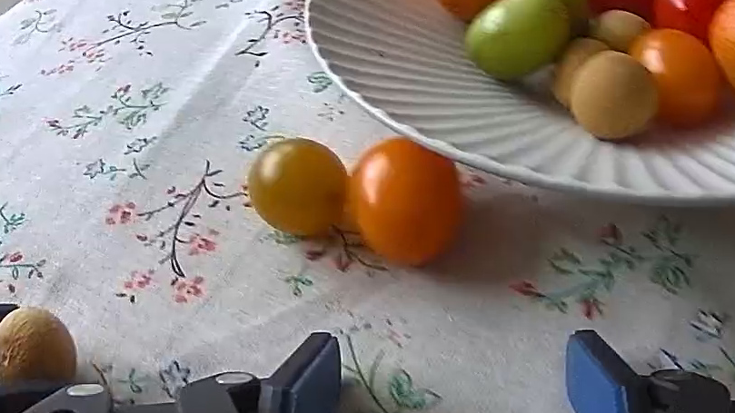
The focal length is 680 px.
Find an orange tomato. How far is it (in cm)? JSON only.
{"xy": [402, 185], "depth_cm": 17.7}
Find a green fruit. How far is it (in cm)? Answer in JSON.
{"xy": [519, 34], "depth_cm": 20.8}
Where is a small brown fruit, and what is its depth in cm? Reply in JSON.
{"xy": [34, 345], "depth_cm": 14.3}
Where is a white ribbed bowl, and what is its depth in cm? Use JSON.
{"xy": [382, 38], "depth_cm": 22.0}
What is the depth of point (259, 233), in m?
0.199
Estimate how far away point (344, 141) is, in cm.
22.3
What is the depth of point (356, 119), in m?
0.228
